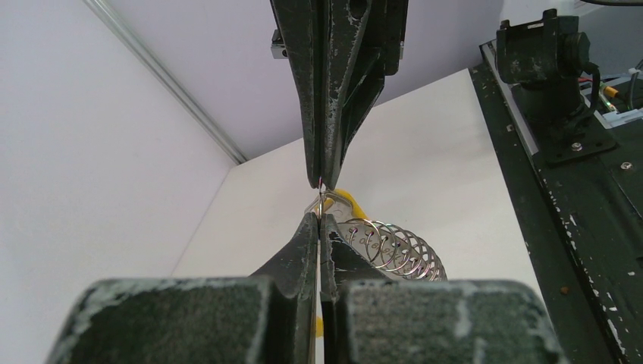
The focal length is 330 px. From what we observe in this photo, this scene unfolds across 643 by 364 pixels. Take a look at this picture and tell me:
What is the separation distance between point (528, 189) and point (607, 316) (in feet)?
0.563

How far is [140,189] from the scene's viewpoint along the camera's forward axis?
73.1cm

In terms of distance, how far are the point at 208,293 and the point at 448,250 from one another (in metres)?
0.414

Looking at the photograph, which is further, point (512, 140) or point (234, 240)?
point (234, 240)

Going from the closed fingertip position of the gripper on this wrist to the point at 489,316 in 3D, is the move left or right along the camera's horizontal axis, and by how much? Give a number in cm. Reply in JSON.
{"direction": "right", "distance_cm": 1.8}

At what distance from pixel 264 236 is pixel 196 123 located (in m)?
0.463

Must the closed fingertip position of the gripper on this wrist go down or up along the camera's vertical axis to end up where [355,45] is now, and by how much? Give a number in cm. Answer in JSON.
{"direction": "up", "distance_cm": 7.6}

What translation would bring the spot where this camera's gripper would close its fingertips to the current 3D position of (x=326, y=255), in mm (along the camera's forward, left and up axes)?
(-54, -3, -3)

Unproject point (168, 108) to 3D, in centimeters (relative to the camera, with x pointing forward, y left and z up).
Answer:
(85.7, 41.0, 20.0)

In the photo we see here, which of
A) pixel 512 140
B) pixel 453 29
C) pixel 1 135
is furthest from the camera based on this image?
pixel 453 29

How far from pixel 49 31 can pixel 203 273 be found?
1.901 ft

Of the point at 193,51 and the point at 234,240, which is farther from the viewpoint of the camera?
the point at 193,51

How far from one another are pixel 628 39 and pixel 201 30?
32.07 inches

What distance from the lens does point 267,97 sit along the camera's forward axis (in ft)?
2.854

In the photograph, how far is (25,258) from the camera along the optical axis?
0.532 m

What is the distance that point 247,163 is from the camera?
955mm

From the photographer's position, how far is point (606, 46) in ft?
1.620

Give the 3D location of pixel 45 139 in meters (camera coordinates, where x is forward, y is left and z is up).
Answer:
(0.599, 0.517, 0.084)

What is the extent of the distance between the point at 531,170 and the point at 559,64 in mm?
132

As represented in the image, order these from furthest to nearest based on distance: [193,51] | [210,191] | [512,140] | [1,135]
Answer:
[210,191]
[193,51]
[1,135]
[512,140]

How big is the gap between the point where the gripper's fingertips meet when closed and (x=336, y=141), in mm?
38

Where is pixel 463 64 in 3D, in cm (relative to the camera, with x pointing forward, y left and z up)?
(72.9, -31.3, 26.9)

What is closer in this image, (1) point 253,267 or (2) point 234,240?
(1) point 253,267

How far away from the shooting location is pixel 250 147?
3.266 ft

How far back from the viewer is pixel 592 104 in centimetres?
41.2

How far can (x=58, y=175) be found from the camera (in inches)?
23.67

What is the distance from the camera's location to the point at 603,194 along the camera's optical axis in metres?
0.345
